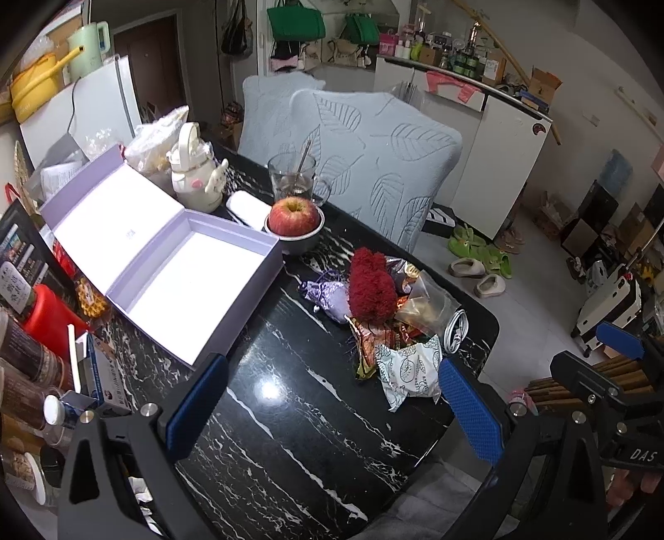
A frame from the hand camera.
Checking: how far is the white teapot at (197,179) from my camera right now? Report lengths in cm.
Approximately 40.8 centimeters.
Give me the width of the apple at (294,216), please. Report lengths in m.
Approximately 0.080 meters.
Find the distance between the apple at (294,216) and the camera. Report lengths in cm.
Approximately 37.2 centimeters.
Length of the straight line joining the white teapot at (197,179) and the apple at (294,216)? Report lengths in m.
Approximately 0.222 meters.
